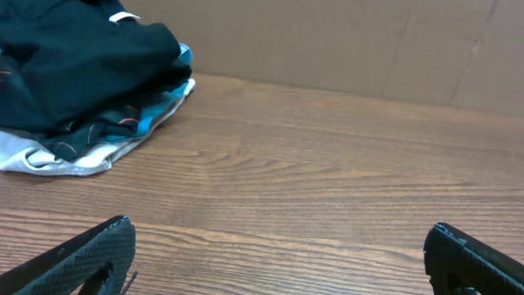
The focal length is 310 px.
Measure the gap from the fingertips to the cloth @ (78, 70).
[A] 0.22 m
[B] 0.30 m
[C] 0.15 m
B

